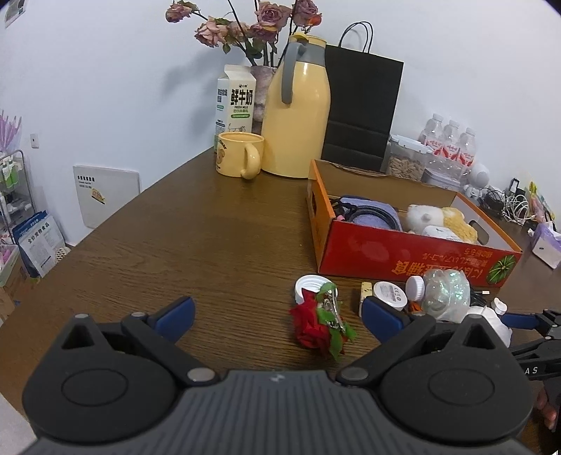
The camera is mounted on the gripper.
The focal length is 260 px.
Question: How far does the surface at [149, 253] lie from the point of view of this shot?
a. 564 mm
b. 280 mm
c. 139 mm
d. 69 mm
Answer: b

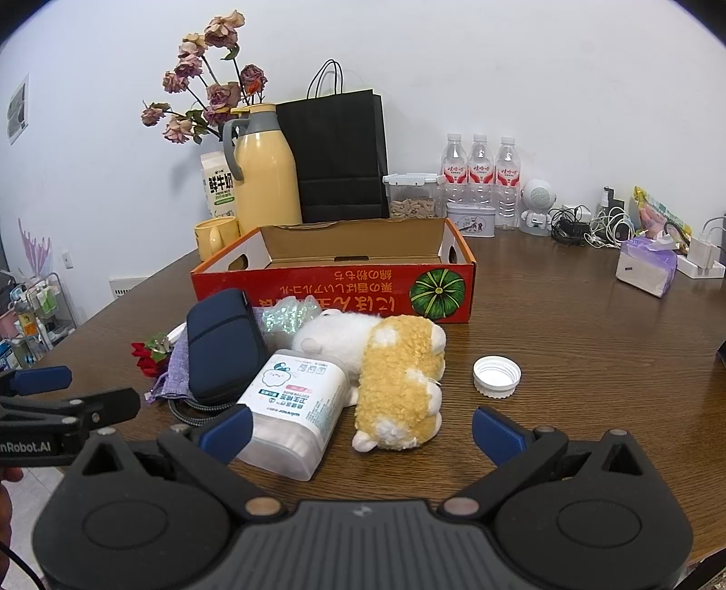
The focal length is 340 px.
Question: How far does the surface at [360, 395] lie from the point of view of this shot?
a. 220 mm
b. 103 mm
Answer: a

